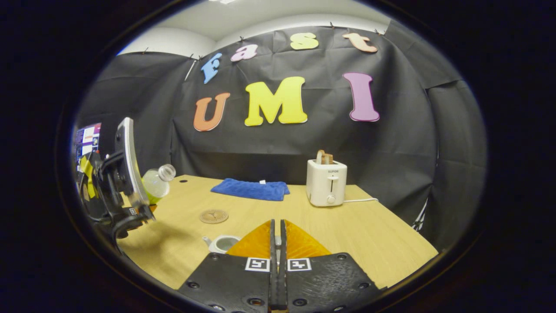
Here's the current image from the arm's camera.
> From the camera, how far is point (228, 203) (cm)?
51.6
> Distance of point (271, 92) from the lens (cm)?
72.4
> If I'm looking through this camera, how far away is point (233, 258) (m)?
0.070
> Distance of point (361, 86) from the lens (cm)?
51.1
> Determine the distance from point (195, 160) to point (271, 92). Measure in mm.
791
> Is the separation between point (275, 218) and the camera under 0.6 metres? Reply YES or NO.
YES
